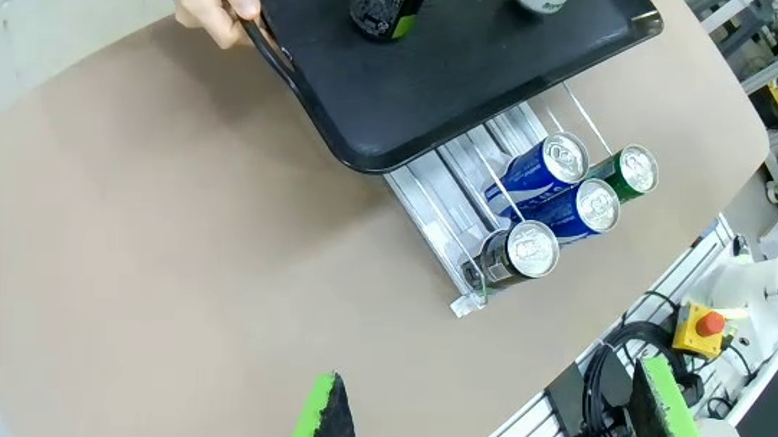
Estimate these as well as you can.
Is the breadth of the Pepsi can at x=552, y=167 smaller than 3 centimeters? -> No.
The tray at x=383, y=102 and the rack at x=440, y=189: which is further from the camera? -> The rack.
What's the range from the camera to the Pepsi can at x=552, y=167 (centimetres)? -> About 46.9 centimeters.
